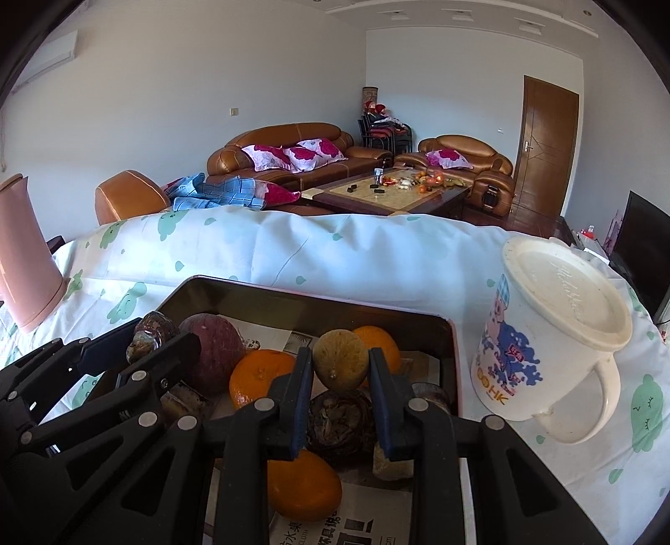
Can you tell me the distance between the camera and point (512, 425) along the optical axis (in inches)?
5.10

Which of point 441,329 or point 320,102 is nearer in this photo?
point 441,329

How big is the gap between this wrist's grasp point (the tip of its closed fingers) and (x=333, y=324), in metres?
0.053

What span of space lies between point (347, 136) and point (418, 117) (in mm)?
1275

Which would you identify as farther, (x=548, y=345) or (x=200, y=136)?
(x=200, y=136)

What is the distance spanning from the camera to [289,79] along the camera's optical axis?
2.417 meters

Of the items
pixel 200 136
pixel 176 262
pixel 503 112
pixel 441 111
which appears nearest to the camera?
pixel 176 262

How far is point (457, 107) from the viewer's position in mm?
2854

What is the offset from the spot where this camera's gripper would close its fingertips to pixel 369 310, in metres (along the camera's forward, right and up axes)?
(0.034, 0.019, 0.023)

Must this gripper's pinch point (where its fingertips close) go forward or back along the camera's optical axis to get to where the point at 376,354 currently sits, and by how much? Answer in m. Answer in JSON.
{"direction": "back", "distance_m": 0.020}

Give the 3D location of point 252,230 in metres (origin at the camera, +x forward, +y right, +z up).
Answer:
(0.234, -0.083, 0.056)

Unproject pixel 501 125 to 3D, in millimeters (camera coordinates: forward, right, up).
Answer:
(2629, 2388, 2376)

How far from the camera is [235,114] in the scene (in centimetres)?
216.7

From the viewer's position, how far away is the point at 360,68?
3.158 metres

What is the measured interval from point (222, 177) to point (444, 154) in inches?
103.17

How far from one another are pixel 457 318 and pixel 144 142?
8.797 ft

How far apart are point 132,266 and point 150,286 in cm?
5.2

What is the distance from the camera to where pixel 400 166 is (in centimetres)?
296.8

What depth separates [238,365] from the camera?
13.7cm

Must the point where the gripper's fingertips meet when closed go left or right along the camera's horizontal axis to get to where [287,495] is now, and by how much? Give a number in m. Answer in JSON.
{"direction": "left", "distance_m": 0.023}

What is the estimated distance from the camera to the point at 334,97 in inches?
121.52

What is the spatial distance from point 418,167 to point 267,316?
3.218 metres

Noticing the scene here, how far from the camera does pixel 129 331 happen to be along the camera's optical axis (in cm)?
11.4

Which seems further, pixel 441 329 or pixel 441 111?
pixel 441 111

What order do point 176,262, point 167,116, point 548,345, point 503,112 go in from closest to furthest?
point 548,345, point 176,262, point 167,116, point 503,112

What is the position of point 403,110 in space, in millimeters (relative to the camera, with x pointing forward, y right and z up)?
(3352, 1068, 2881)

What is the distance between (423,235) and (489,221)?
283.4 cm
